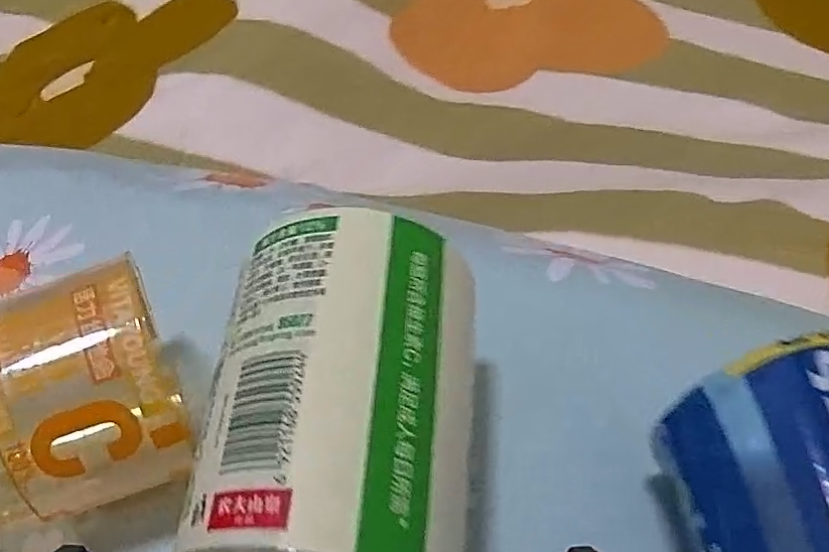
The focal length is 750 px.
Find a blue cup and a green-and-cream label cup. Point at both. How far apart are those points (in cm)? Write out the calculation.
Blue cup: at (815, 481), depth ≈ 13.2 cm
Green-and-cream label cup: at (341, 451), depth ≈ 14.1 cm
Difference across the image ≈ 10.0 cm
Depth difference = 14.1 − 13.2 = 0.9 cm
Straight-line distance = √(difference across the image² + depth difference²) = √(10.0² + 0.9²) = 10.0 cm
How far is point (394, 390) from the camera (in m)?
0.15
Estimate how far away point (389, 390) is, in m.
0.15
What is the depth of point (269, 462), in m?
0.14
